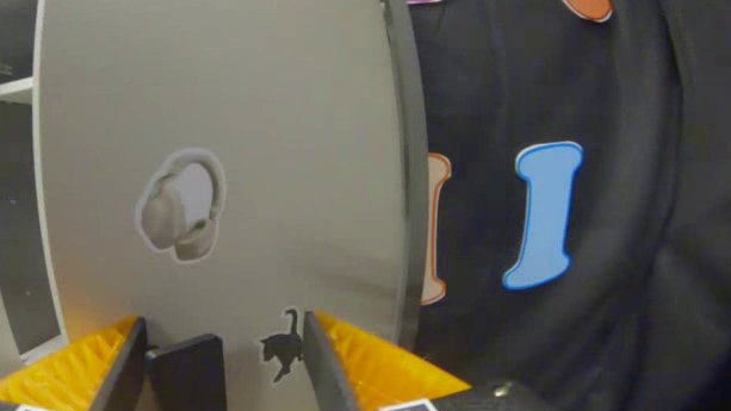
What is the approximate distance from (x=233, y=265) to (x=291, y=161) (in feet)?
0.212

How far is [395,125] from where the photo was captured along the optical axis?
27.8 cm

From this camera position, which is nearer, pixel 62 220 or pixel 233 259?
pixel 62 220

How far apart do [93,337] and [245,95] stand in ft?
0.425

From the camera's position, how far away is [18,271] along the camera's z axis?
35.0cm

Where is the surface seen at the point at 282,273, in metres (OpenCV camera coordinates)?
(-0.040, 0.039, 0.186)

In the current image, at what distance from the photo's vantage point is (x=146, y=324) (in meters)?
0.121

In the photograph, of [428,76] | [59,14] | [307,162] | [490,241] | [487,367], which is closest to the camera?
[59,14]

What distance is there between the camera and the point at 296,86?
18.5cm

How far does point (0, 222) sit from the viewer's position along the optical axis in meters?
0.317

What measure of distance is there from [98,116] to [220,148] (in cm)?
5.5

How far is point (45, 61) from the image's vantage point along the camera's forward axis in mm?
81

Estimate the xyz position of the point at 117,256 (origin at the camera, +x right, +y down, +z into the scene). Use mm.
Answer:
(-84, 23, 112)

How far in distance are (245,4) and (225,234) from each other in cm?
12.3

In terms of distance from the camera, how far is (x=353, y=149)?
0.764ft

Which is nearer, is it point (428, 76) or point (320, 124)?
point (320, 124)

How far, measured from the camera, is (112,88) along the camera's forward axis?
0.104 meters

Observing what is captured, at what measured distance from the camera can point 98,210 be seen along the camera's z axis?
10.5 cm

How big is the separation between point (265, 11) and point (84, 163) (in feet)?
0.409

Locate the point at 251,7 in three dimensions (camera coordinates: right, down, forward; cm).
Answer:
(-4.8, -10.8, 15.5)

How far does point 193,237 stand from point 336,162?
4.07 inches

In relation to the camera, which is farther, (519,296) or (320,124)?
(519,296)

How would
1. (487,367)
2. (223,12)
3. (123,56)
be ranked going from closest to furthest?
(123,56) < (223,12) < (487,367)
